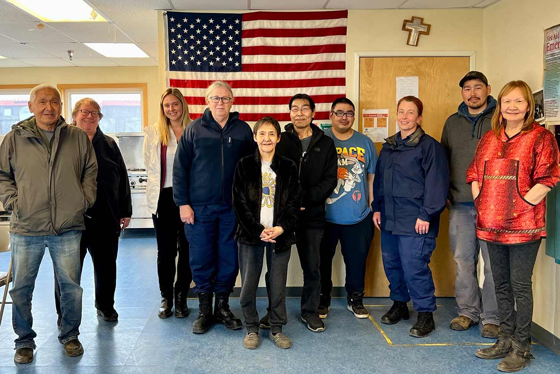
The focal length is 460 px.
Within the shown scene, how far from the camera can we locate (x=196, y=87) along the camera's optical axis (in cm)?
421

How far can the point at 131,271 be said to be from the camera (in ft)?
17.3

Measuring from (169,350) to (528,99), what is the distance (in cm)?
281

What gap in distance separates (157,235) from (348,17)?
2.59 meters

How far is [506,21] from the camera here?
379cm

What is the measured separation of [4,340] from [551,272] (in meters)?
3.87

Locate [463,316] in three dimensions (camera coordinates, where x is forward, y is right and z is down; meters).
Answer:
(3.49, 1.41, 0.99)

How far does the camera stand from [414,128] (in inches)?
131

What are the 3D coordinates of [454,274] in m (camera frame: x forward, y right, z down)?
(4.26, 1.63, 0.82)

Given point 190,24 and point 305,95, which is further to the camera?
point 190,24

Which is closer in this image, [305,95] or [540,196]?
[540,196]

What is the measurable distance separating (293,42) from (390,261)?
2171mm

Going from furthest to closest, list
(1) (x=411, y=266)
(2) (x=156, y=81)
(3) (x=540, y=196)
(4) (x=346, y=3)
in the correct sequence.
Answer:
(2) (x=156, y=81) > (4) (x=346, y=3) > (1) (x=411, y=266) > (3) (x=540, y=196)

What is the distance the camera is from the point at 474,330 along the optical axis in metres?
3.42

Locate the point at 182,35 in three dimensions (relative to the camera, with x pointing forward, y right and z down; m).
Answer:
(4.16, -0.89, -1.38)

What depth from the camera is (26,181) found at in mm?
2770

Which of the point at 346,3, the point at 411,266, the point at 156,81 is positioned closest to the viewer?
the point at 411,266

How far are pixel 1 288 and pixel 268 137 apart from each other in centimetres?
322

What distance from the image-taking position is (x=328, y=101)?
4234 millimetres

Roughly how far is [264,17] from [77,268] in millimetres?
2701

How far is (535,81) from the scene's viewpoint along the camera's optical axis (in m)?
3.36

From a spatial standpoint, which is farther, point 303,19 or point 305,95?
point 303,19

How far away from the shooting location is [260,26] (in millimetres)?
4207
